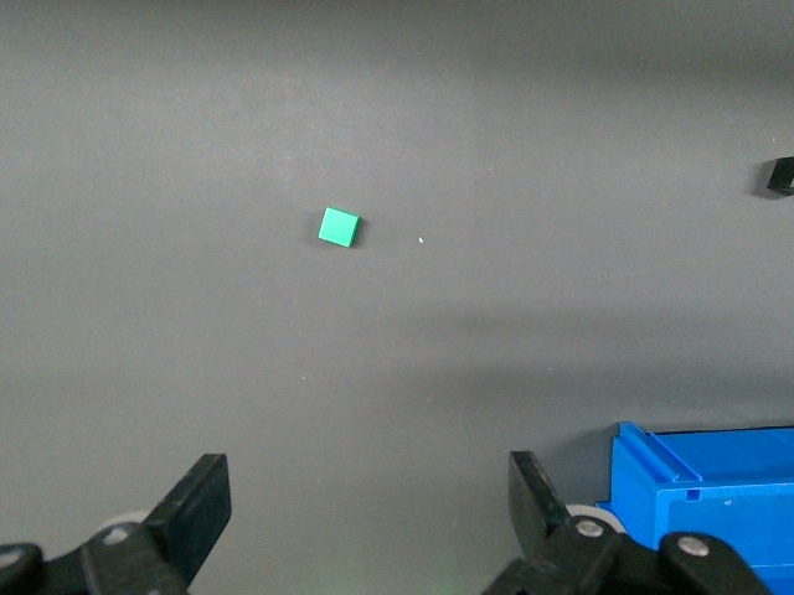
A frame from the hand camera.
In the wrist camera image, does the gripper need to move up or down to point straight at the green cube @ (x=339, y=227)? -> up
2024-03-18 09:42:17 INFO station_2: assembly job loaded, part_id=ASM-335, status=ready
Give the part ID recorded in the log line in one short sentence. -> The part ID is ASM-335.
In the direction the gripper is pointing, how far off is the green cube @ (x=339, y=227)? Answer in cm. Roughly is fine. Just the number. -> 39
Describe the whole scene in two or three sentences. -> A plain grey surface fills most of the view, with a small green block resting near the upper middle and a small black object at the right edge. Two black gripper fingers reach in from the bottom corners. A blue plastic container sits in the lower right, partly behind one of the fingers.
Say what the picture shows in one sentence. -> The picture shows a grey surface with a few small objects and a plastic container on it, seen from above a pair of black gripper fingers.
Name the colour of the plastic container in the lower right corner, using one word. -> Blue
